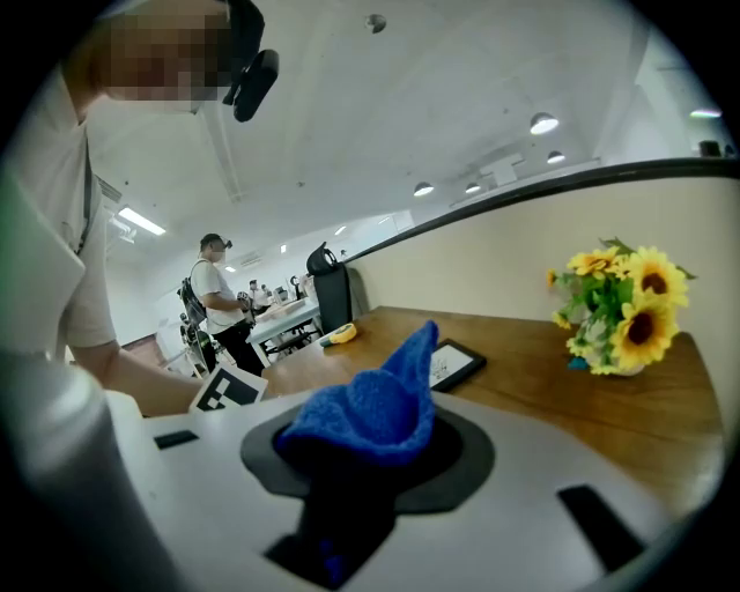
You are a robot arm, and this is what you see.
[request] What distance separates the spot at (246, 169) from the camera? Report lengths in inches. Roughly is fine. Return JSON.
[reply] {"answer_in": 94}
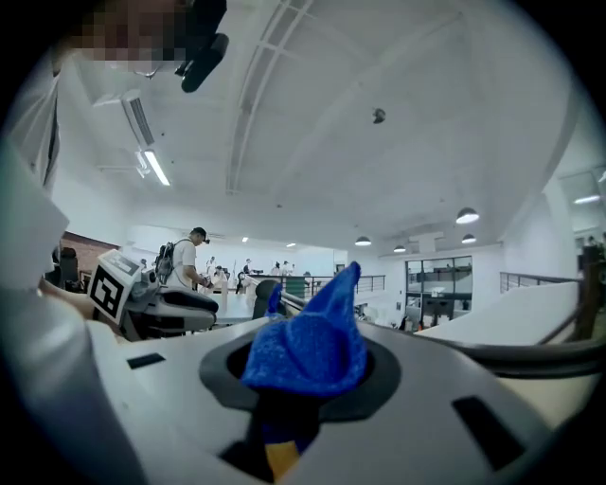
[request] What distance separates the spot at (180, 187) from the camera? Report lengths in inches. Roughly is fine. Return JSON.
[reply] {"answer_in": 122}
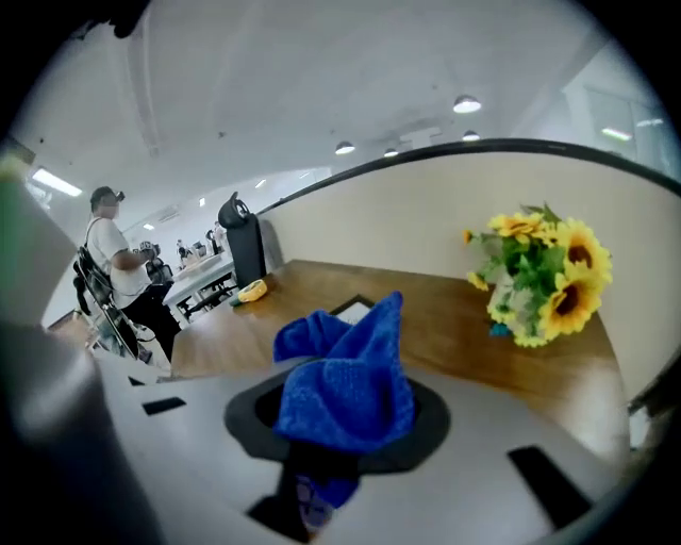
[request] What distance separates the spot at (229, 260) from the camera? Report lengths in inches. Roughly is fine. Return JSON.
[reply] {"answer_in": 50}
